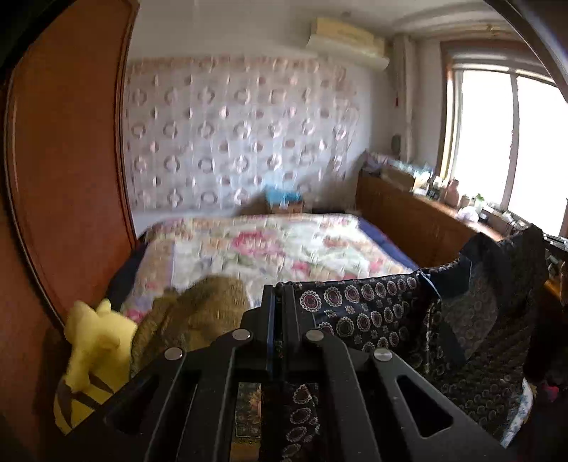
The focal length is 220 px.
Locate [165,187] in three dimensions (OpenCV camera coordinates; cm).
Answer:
(-104.2, -47.5, 178.0)

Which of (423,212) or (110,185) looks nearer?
(110,185)

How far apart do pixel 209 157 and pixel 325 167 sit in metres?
1.119

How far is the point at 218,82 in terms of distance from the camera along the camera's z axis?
1.475 m

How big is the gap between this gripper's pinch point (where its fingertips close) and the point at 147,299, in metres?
0.686

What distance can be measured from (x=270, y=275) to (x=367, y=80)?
2189 millimetres

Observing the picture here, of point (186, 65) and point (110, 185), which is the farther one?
point (186, 65)

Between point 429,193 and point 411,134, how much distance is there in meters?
0.700

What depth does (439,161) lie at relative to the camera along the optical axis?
5.120 ft

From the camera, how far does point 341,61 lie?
5.140 feet

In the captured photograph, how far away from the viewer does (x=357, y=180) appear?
2228 millimetres

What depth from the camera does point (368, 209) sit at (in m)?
2.131

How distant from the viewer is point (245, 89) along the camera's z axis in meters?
1.562

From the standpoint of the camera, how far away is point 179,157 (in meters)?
1.699

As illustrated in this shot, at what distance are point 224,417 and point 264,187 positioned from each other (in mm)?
2069

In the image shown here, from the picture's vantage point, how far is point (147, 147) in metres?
1.570

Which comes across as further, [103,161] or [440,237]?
[440,237]

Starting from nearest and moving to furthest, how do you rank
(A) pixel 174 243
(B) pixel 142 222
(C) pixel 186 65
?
(A) pixel 174 243 < (C) pixel 186 65 < (B) pixel 142 222

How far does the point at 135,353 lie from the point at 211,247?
0.868 metres

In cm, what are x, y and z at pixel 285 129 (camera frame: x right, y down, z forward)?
(6.5, -99.4, 182.7)

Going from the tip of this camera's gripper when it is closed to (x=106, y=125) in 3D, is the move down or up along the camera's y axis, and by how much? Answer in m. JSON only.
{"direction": "up", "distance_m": 0.521}

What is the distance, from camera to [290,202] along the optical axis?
6.392 feet

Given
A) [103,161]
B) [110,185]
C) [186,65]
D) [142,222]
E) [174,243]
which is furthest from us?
[142,222]

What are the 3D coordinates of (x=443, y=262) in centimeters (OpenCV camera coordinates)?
(123.7, 17.4, 130.1)

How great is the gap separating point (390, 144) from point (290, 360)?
2655mm

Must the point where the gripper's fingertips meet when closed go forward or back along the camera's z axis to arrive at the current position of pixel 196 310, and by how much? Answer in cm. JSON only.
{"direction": "forward", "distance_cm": 17.4}

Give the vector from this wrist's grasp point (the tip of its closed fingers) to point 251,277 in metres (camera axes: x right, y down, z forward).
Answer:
(-0.115, 0.128, 0.784)
